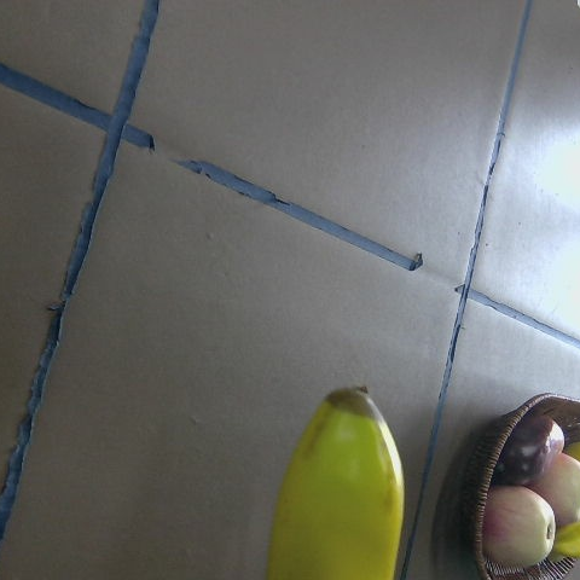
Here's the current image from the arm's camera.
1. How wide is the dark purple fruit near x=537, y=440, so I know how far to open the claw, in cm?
4.8cm.
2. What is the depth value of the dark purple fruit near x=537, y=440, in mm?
588mm.
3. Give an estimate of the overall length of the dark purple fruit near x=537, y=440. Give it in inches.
3.5in.
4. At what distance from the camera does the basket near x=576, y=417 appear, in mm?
693mm.
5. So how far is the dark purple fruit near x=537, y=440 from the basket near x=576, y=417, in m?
0.143m.
